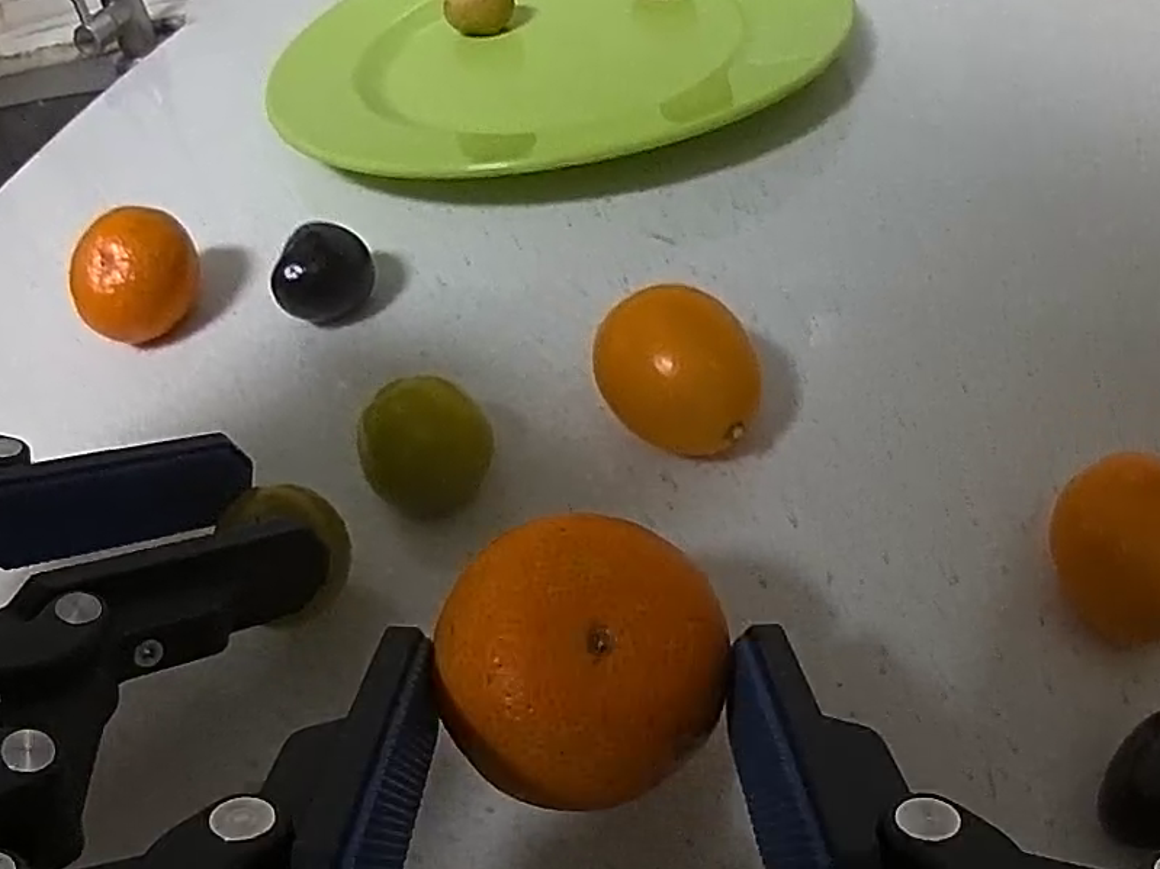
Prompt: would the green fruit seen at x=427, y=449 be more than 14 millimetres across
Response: Yes

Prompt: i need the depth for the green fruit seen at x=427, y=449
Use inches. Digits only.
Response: 6.9

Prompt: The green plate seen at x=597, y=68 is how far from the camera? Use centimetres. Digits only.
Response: 30.2

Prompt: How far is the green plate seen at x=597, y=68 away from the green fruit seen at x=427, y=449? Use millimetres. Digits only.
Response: 184

